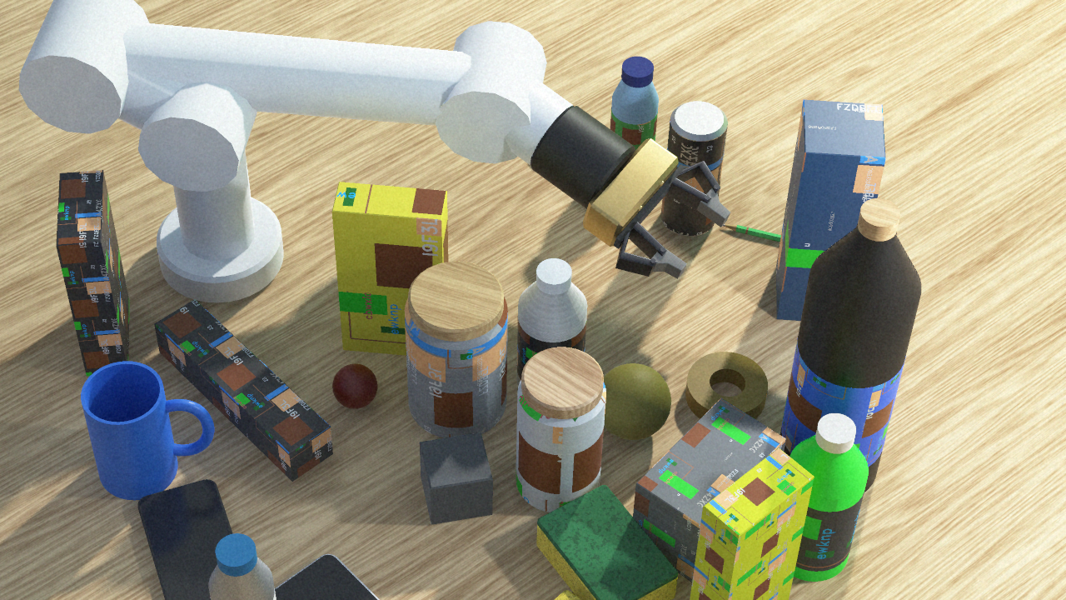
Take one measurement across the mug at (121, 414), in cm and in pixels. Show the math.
Actual span: about 11.3 cm
Edge pixels: (86, 380), (177, 470)
Span in pixels = sqrt((177 - 86)^2 + (470 - 380)^2) = 128 px
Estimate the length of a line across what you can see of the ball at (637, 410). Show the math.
Actual span: about 6.4 cm
Edge pixels: (637, 364), (637, 439)
Span in pixels = 439 - 364 = 75 px
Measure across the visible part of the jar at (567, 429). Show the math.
Actual span: about 7.0 cm
Edge pixels: (517, 428), (603, 430)
Span in pixels = sqrt((603 - 517)^2 + (430 - 428)^2) = 86 px
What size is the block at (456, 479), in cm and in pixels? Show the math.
Actual span: about 7.0 cm
Edge pixels: (449, 436), (463, 518)
Span in pixels = sqrt((463 - 449)^2 + (518 - 436)^2) = 83 px
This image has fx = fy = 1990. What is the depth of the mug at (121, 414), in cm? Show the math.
Depth = focal length * actual span / span in pixels = 1990 * 11.3 / 128 = 175.7 cm
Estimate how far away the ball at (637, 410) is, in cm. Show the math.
Depth = focal length * actual span / span in pixels = 1990 * 6.4 / 75 = 169.8 cm
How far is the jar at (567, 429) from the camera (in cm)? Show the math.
Depth = focal length * actual span / span in pixels = 1990 * 7.0 / 86 = 162.0 cm
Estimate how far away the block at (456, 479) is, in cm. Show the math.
Depth = focal length * actual span / span in pixels = 1990 * 7.0 / 83 = 167.8 cm
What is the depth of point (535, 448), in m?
1.624
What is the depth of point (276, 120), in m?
2.003
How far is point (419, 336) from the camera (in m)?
1.648
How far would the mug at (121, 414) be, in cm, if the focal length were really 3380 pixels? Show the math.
Depth = focal length * actual span / span in pixels = 3380 * 11.3 / 128 = 298.4 cm
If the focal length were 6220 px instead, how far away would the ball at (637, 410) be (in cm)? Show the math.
Depth = focal length * actual span / span in pixels = 6220 * 6.4 / 75 = 530.8 cm
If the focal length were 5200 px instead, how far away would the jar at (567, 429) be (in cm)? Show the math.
Depth = focal length * actual span / span in pixels = 5200 * 7.0 / 86 = 423.3 cm
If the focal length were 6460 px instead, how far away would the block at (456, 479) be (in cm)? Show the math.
Depth = focal length * actual span / span in pixels = 6460 * 7.0 / 83 = 544.8 cm
